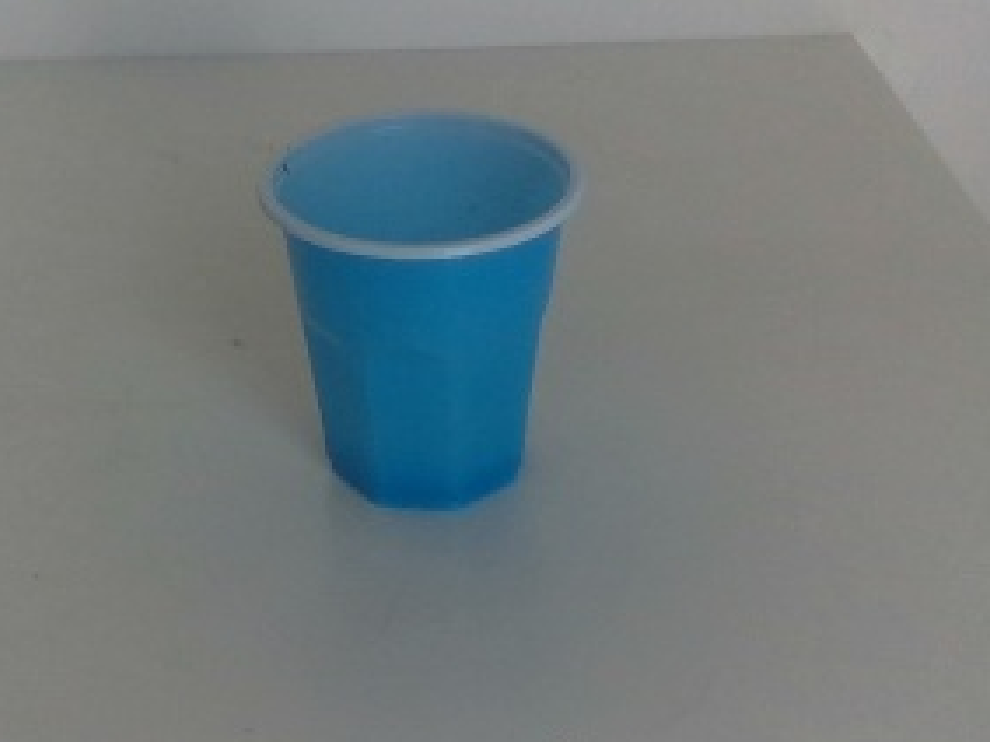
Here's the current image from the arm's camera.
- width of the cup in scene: 58 mm
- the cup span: 95 mm
